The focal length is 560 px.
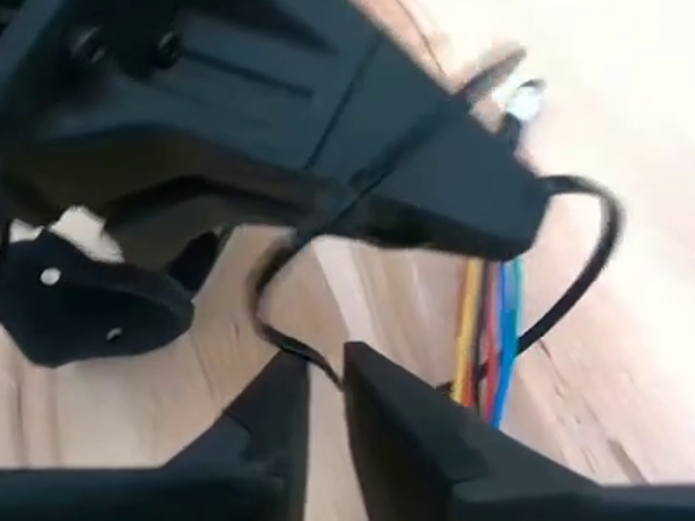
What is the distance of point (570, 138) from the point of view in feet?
0.72

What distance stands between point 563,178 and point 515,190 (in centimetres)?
12.9

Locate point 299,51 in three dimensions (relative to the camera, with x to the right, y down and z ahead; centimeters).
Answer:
(-0.8, -3.4, 9.2)

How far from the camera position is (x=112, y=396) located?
0.613 ft

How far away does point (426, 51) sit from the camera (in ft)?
0.80

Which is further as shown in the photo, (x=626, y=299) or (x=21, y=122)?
(x=626, y=299)

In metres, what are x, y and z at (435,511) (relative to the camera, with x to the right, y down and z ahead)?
(0.010, 0.028, 0.064)

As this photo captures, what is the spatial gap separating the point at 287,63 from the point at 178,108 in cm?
2.0

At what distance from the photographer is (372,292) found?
198mm

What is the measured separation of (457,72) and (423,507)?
7.98 inches

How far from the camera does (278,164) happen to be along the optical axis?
3.45 inches

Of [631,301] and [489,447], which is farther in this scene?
[631,301]

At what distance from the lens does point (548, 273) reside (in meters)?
0.20

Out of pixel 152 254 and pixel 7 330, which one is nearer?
pixel 152 254

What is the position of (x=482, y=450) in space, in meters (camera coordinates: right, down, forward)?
(0.015, 0.022, 0.066)

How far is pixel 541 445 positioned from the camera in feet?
0.57

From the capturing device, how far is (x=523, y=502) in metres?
0.05

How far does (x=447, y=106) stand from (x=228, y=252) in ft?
0.43

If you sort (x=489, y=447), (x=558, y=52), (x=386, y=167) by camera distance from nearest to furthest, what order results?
(x=489, y=447)
(x=386, y=167)
(x=558, y=52)

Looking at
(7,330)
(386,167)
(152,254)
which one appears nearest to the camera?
(386,167)

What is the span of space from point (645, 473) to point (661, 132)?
0.395 feet

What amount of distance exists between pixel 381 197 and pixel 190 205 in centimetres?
3.9

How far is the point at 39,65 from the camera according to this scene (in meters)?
0.07
